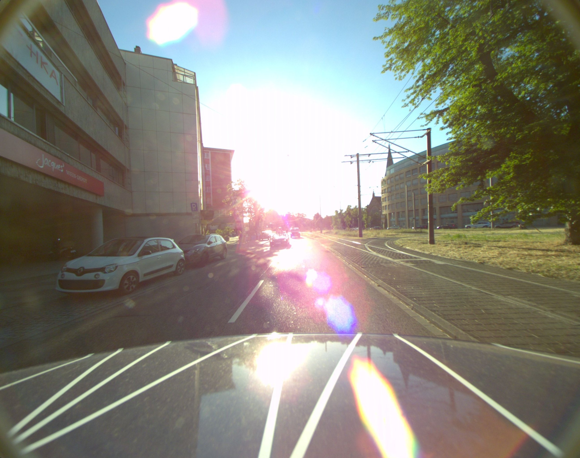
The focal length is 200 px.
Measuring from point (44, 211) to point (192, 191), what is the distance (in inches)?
388

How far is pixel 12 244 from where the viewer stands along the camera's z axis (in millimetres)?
16076

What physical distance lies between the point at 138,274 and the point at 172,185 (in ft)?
56.3

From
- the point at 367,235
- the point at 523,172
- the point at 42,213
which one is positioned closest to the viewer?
the point at 523,172

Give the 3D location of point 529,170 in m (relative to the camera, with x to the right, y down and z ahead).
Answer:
(8.46, -2.17, 7.24)

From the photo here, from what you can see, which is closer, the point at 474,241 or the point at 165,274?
the point at 165,274

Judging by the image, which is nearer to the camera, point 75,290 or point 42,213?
point 75,290

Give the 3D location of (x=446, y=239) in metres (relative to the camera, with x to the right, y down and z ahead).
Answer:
(11.48, 0.61, 15.08)

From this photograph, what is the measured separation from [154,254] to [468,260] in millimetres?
11383

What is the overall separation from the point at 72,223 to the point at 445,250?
27.0 m

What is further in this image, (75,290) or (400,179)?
(400,179)

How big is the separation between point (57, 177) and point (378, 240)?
74.0 feet

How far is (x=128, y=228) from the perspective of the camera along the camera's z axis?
1838cm

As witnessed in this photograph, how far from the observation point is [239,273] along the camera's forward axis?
8.42 m

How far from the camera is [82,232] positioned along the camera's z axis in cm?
1739

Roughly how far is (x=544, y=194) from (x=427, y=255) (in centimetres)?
437

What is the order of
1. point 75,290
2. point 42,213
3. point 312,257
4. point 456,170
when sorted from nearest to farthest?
1. point 75,290
2. point 456,170
3. point 312,257
4. point 42,213

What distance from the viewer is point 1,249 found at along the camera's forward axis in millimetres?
15902

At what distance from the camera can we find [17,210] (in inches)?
526

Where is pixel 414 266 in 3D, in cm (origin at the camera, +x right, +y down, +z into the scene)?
(474, 134, 785)

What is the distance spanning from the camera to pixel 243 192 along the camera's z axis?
3991 cm

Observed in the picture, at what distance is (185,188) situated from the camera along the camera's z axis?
1994 cm

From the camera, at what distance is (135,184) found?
61.5 feet
